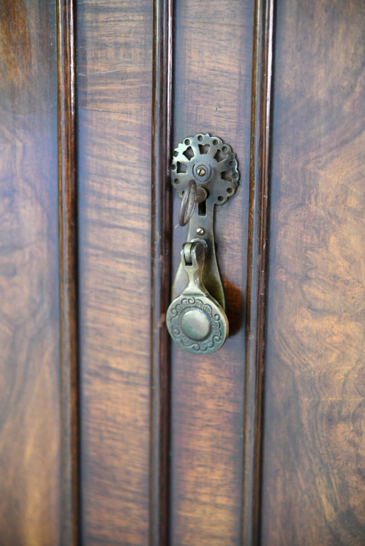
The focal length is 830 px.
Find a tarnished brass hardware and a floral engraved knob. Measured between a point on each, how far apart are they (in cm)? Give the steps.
Tarnished brass hardware: pixel (207, 190), depth ~ 46.3 cm
Floral engraved knob: pixel (197, 308), depth ~ 45.8 cm
Offset in the image plane ~ 6.6 cm
Depth offset = 46.3 - 45.8 = 0.5 cm
Total distance = sqrt(offset in the image plane**2 + depth offset**2) = sqrt(6.6**2 + 0.5**2) = 6.6 cm
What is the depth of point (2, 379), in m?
0.525
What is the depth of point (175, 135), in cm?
46.8
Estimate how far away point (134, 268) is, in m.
0.489
